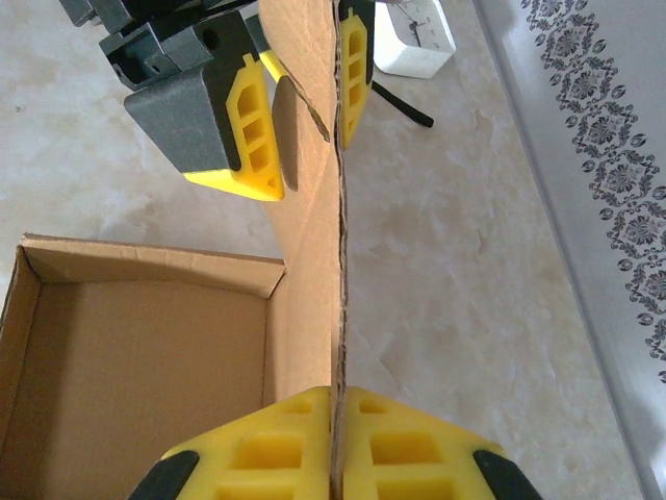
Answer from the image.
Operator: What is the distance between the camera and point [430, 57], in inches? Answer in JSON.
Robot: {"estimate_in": 17.0}
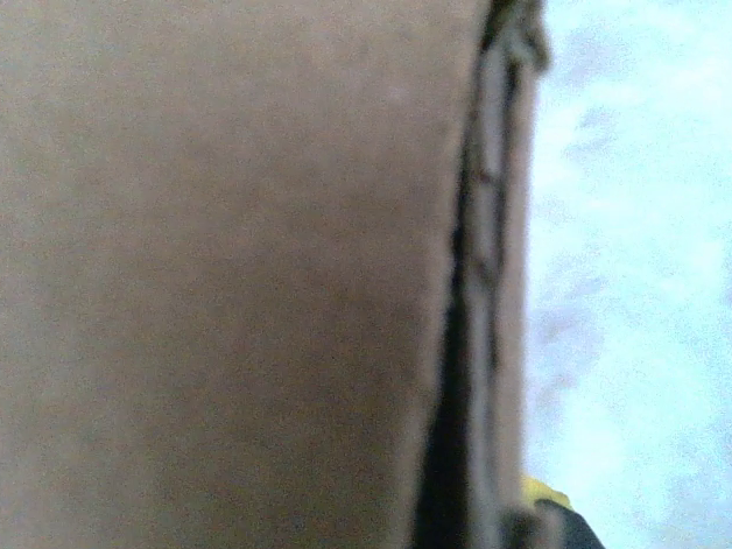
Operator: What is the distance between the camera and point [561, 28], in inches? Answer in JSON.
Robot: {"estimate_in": 9.1}
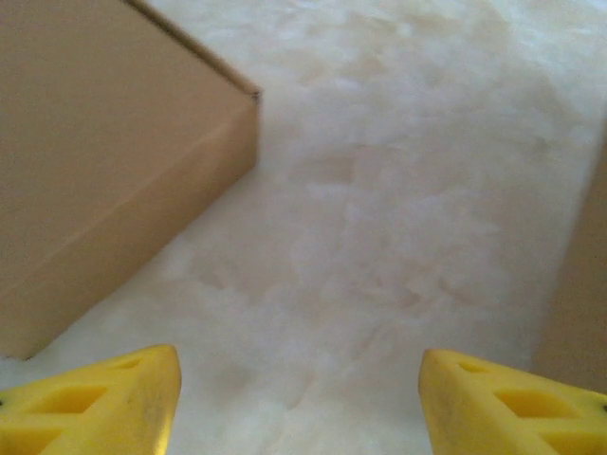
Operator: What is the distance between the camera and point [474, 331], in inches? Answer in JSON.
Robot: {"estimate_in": 7.5}
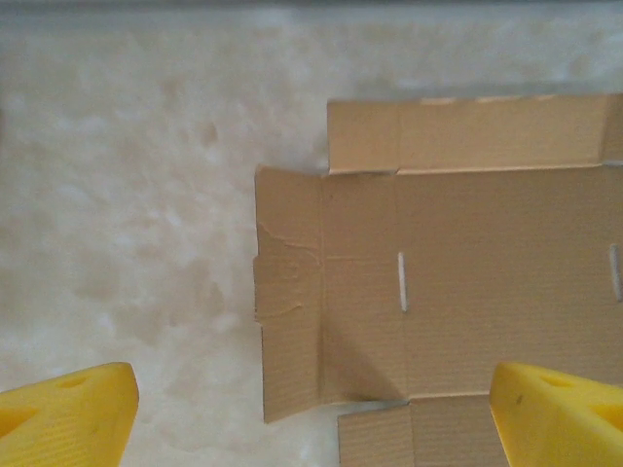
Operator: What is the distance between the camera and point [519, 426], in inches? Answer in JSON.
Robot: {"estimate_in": 3.2}
